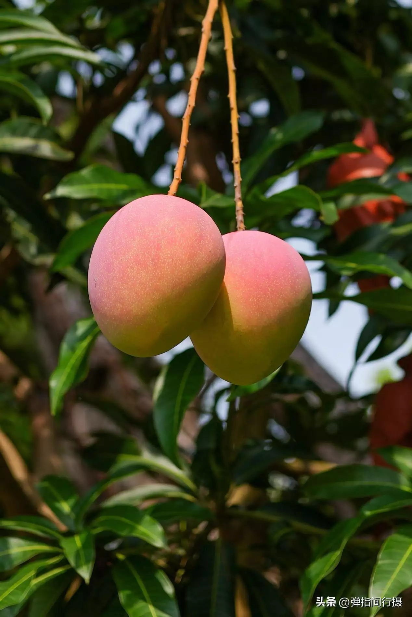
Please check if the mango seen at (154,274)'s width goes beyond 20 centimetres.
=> No.
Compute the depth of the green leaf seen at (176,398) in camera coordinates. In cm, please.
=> 88.4
